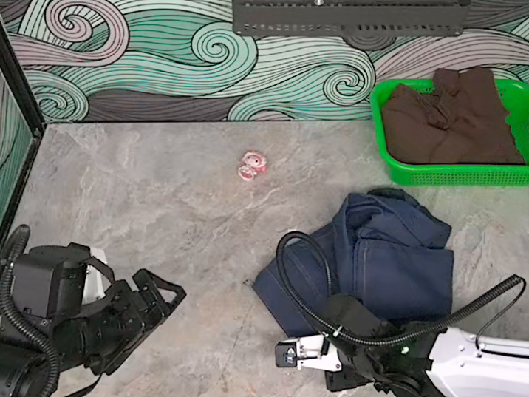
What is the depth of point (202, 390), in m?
0.859
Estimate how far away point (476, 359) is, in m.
0.555
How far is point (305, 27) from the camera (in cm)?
106.9
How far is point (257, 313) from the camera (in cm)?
94.8
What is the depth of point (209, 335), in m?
0.919
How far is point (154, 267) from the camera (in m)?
0.996
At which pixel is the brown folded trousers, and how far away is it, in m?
(465, 118), 1.161 m
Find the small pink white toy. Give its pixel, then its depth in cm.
(253, 163), 113.3 cm
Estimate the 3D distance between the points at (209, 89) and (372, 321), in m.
0.724
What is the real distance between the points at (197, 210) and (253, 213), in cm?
11.3
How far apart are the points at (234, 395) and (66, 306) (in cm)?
42.4
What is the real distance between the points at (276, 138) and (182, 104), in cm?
23.4
